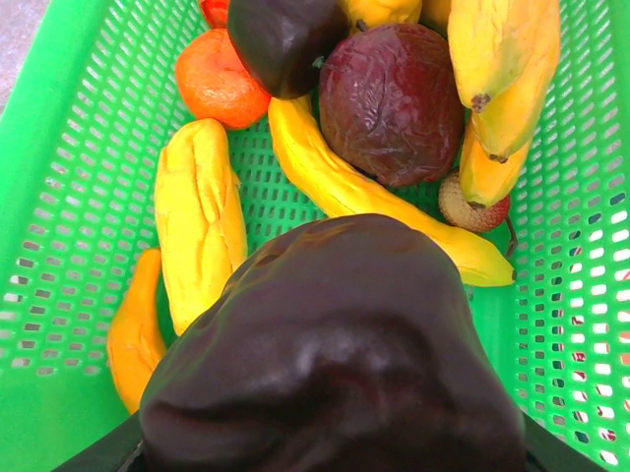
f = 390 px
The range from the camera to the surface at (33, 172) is 157 mm.
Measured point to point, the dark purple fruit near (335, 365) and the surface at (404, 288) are 19 mm apart.
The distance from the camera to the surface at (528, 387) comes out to 175 mm.
